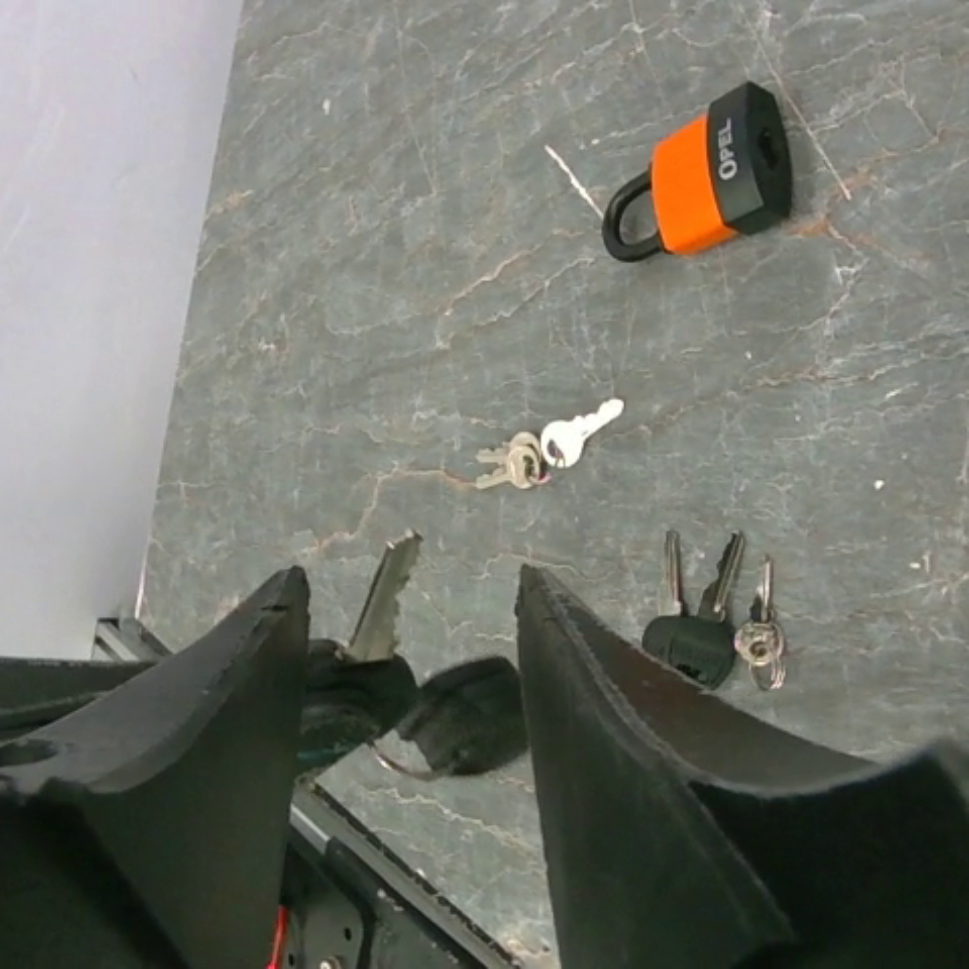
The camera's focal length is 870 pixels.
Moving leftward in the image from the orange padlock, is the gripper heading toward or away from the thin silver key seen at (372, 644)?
toward
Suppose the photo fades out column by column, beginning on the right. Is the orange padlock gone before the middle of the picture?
yes
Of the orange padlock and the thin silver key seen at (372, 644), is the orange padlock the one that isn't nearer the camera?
yes
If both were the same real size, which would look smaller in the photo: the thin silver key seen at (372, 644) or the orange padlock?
the orange padlock
